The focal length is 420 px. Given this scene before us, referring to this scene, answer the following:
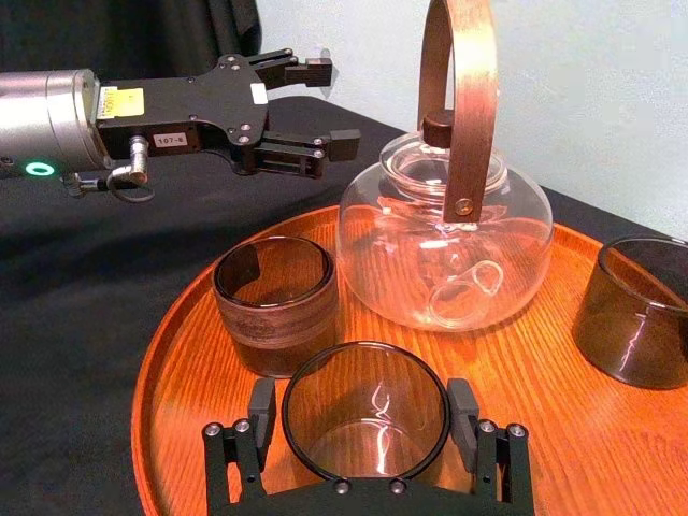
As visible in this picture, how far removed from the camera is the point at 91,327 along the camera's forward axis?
0.301 metres

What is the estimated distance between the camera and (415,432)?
0.648 feet

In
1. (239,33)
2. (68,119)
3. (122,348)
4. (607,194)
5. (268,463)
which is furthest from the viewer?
(239,33)

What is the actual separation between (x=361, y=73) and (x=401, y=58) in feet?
0.304

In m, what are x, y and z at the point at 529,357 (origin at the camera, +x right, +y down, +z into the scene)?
(0.109, 0.055, 0.251)

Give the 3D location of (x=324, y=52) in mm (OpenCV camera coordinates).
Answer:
(-36, -339, 672)

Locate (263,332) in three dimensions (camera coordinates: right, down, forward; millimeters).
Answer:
(-43, 36, 221)

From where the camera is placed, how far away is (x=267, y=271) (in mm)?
278

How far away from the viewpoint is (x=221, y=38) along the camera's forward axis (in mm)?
808

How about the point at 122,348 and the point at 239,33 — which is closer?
the point at 122,348

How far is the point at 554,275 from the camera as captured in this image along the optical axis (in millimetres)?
307

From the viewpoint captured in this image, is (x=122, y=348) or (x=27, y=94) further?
(x=122, y=348)

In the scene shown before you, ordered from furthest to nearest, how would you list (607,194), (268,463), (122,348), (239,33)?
(239,33) > (607,194) > (122,348) > (268,463)

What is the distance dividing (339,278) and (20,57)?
726mm

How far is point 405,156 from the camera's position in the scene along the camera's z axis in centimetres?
26.4

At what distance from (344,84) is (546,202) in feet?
1.581

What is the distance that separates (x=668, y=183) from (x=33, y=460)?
475 millimetres

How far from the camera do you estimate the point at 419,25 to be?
0.496 m

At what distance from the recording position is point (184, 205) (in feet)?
1.445

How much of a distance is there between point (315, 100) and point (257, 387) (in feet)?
2.126

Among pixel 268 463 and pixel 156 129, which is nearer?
pixel 268 463

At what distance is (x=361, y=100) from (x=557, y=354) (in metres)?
0.504

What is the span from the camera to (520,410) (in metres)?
0.223
